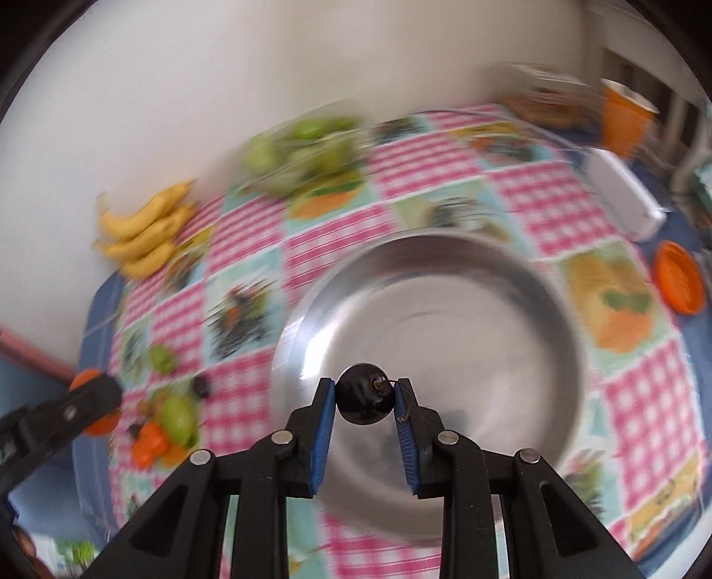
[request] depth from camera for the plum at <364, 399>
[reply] Judging by eye, the plum at <364, 399> is 4.4 inches from the camera.
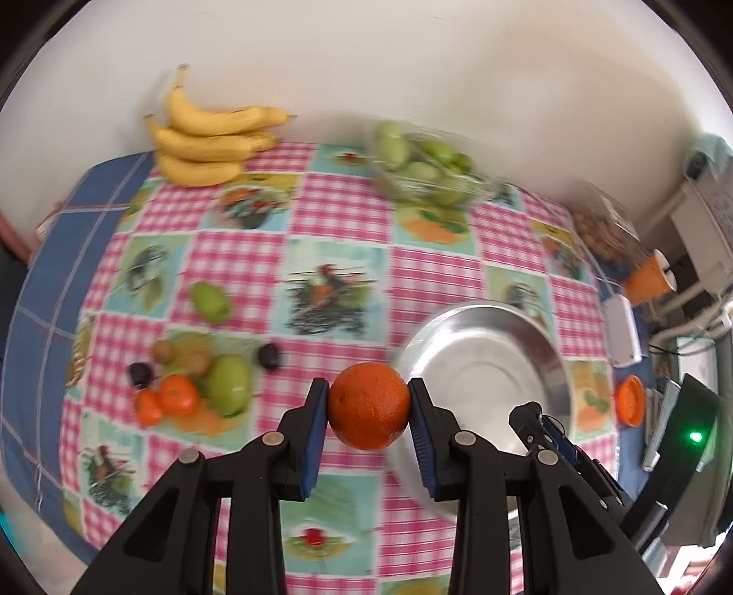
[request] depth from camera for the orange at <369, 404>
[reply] Judging by eye, the orange at <369, 404> is 4.1 inches from the camera.
